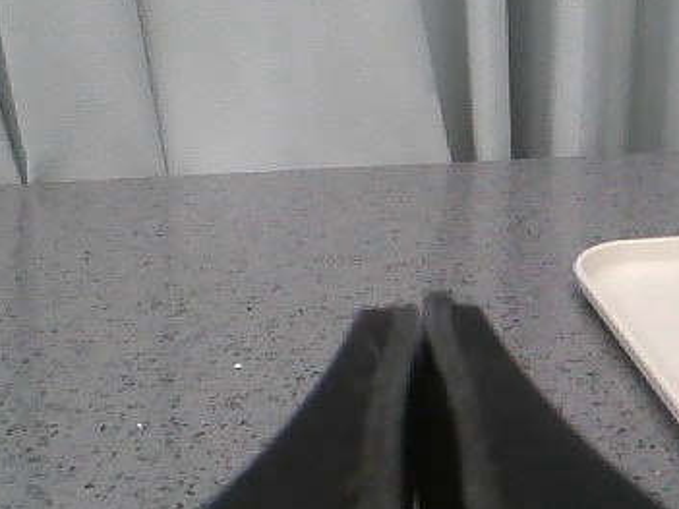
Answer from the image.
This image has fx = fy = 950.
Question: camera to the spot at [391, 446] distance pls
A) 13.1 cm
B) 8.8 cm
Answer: B)

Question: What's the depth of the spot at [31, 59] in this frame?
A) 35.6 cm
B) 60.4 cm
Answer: B)

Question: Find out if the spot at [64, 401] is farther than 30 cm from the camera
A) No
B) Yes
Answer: B)

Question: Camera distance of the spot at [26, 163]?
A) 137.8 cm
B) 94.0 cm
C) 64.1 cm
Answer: C)

